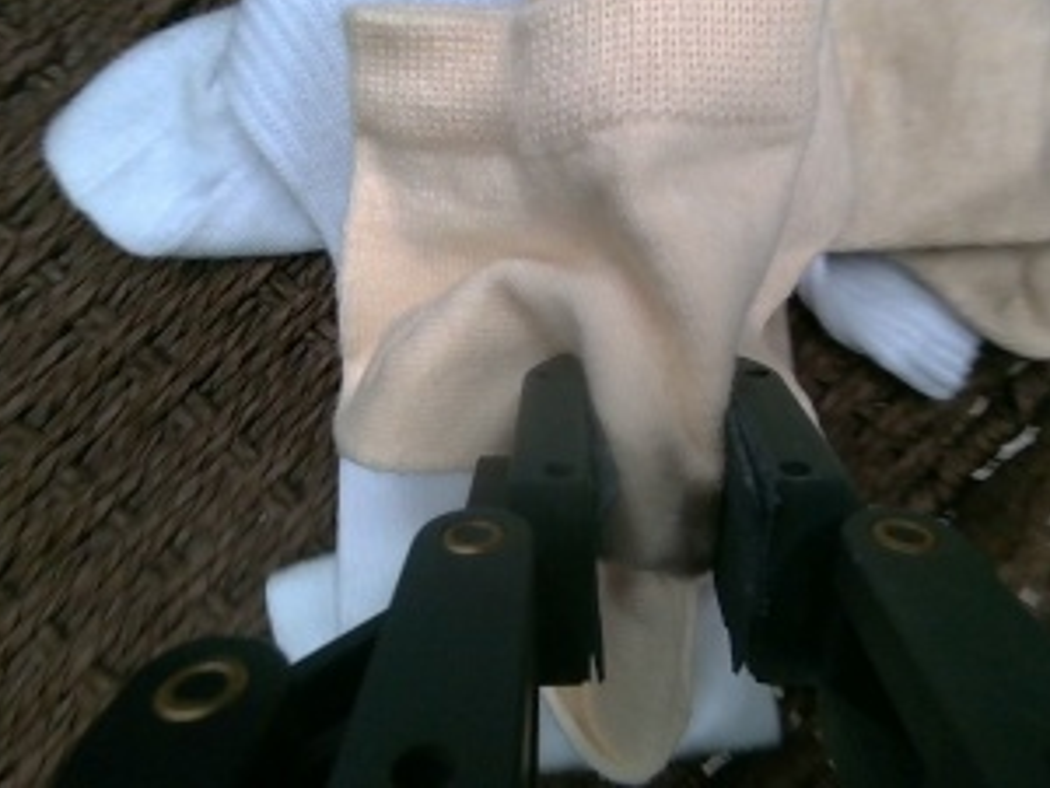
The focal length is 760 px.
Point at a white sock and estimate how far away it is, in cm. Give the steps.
Location: (880, 309)
Opposite edges: (867, 355), (913, 281)
Apparent span = √((913 - 867)² + (355 - 281)²) = 87 px
Actual span ≈ 1.8 cm
Depth = focal length × actual span / apparent span = 760 × 1.8 / 87 = 15.7 cm
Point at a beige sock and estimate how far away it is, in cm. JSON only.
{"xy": [586, 127], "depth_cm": 8.5}
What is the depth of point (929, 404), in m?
0.172
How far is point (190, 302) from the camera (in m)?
0.146
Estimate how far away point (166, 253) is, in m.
0.136
